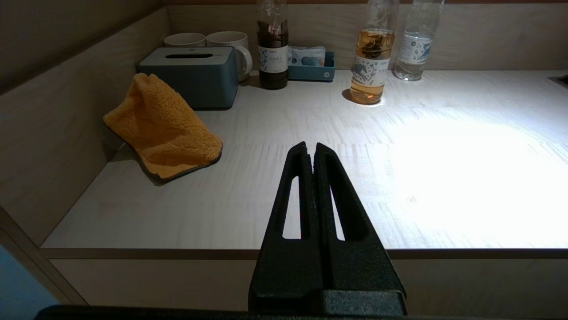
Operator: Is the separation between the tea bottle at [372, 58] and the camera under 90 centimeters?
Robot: Yep.
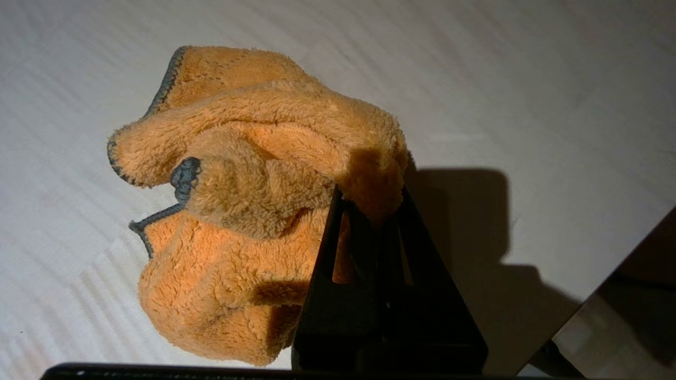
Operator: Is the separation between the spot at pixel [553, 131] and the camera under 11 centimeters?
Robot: Nope.
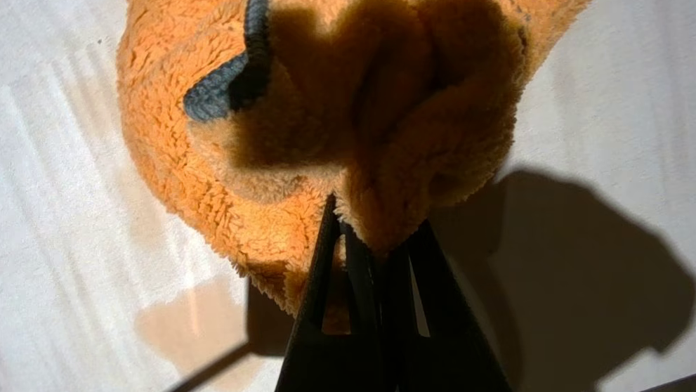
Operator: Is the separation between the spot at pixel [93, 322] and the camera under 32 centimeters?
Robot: Yep.
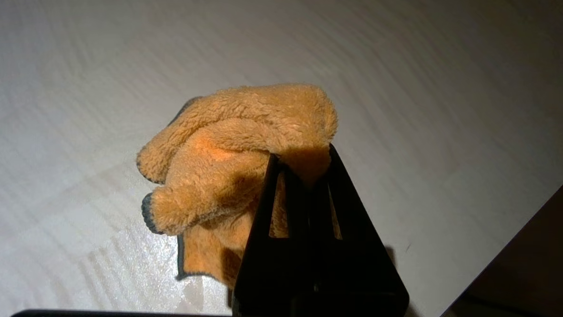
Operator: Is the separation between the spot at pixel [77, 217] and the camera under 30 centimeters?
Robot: Yep.
